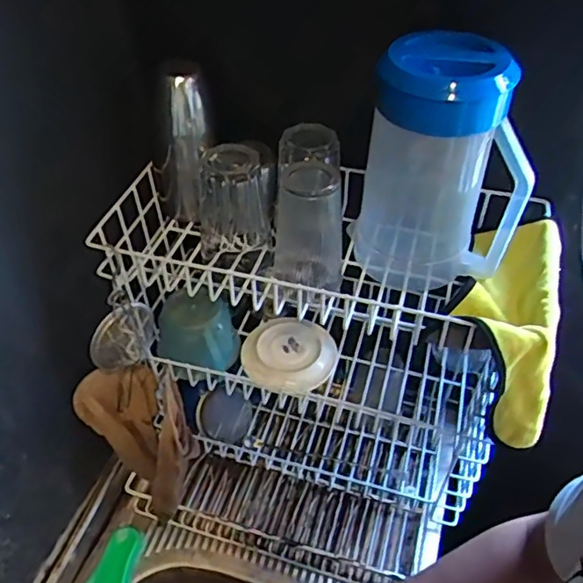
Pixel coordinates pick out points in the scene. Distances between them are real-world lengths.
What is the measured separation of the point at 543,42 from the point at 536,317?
0.925ft

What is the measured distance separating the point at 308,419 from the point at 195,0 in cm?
65.9

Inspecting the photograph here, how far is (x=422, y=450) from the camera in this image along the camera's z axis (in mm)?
927

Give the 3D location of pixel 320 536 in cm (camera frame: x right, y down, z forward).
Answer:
(4.3, 36.1, 84.8)

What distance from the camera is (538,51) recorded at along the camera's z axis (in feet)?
1.992

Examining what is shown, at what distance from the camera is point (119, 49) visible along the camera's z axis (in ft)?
2.010

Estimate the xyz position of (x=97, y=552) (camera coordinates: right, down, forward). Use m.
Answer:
(-0.289, 0.389, 0.855)

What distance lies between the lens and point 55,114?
67.4cm

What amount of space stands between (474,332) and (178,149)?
395 millimetres

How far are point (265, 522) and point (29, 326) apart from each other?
0.452 m

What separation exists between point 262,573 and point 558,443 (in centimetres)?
52.2

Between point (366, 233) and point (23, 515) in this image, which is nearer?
point (23, 515)

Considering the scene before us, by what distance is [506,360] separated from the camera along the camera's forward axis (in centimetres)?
54.2

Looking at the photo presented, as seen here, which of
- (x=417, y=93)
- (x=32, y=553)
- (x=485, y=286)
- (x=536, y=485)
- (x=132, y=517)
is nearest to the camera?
(x=417, y=93)

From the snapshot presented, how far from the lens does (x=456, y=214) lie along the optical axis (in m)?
0.730

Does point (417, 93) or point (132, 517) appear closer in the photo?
point (417, 93)

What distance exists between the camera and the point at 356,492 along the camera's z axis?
875mm

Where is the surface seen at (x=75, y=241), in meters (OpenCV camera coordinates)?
(-0.271, -0.062, 0.723)

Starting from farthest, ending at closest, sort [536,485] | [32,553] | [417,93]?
[536,485]
[32,553]
[417,93]

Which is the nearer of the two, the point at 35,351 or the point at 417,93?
the point at 417,93

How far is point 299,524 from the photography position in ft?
2.812

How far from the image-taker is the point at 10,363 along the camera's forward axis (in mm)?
612

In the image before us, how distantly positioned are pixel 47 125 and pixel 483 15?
0.494 metres
